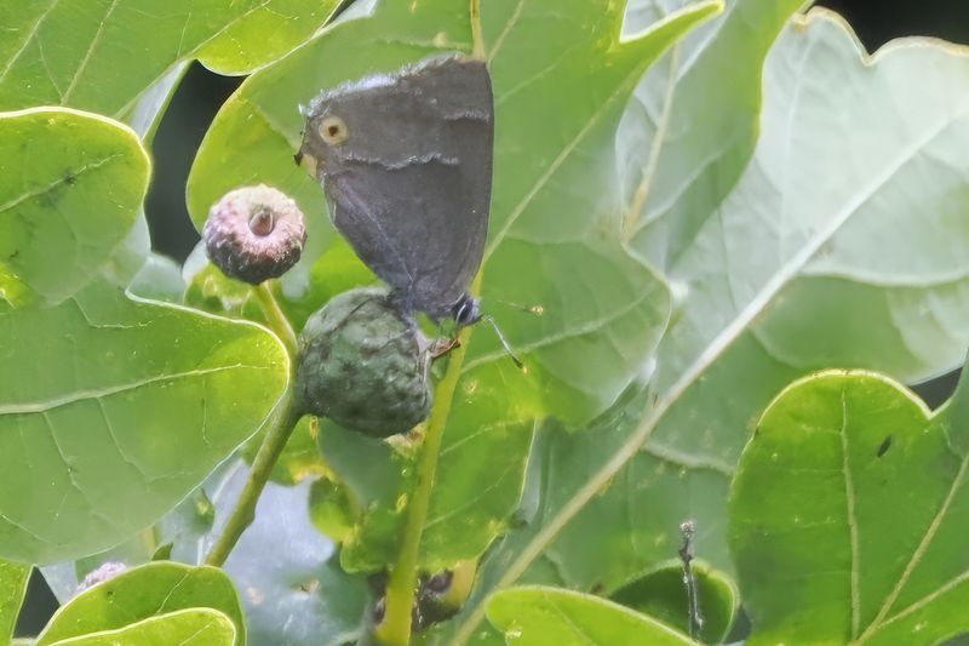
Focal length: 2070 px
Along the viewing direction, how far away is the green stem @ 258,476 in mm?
~143 mm.
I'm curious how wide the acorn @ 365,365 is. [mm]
~10 mm.
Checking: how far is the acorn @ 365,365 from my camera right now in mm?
~148 mm.
